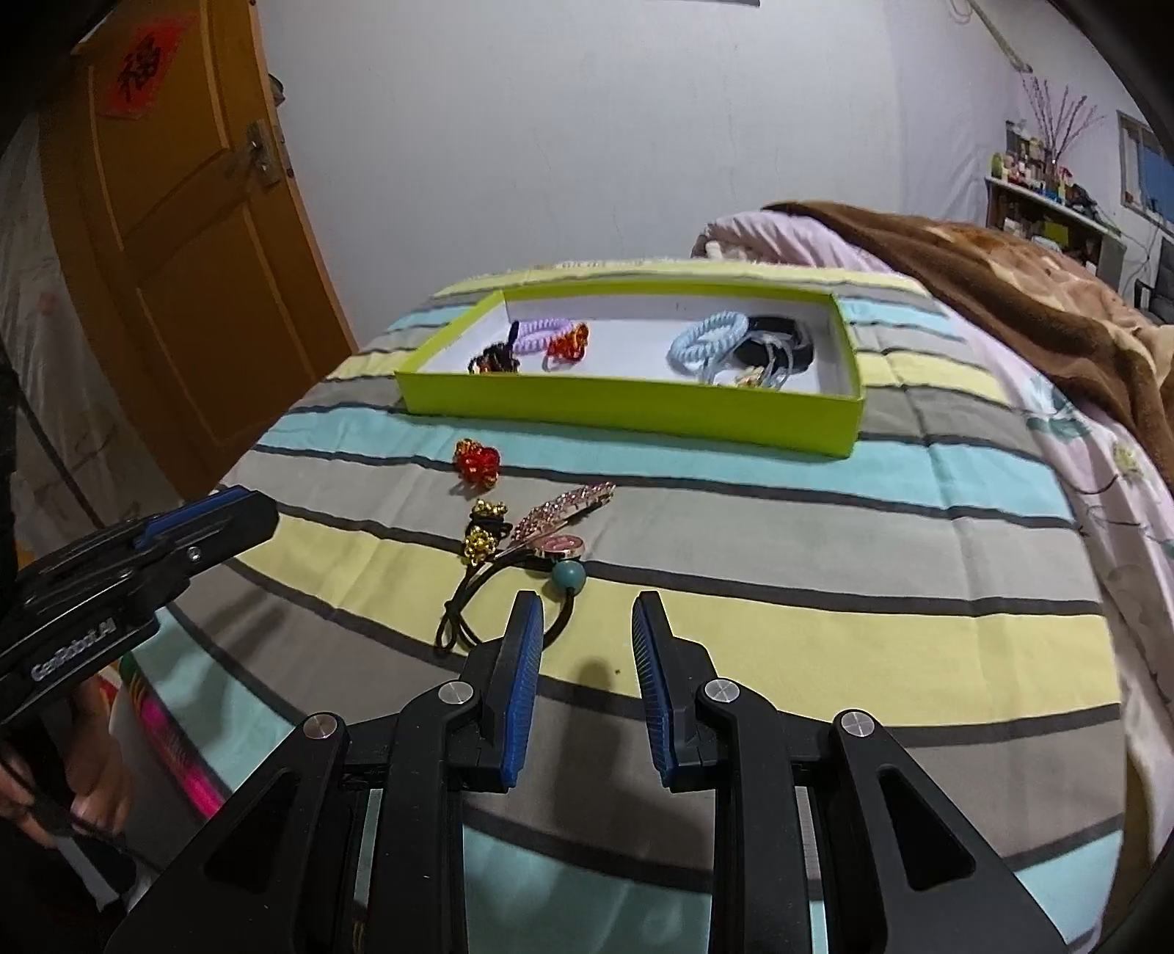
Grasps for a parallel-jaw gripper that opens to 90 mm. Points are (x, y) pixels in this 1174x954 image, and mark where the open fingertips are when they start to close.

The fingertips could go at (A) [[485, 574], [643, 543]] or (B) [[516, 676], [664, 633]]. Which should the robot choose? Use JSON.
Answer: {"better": "A", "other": "misses"}

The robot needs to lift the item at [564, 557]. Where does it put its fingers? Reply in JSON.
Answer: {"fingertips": [[522, 592], [619, 556]]}

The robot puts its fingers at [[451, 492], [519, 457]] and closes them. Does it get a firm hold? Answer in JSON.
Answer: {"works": true}

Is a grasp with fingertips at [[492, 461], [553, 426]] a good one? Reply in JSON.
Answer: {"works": false, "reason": "finger_hits_object"}

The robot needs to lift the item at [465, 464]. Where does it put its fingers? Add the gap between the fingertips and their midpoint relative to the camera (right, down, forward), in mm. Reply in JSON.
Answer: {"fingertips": [[429, 502], [516, 436]], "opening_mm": 60, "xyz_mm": [-57, -13, 231]}

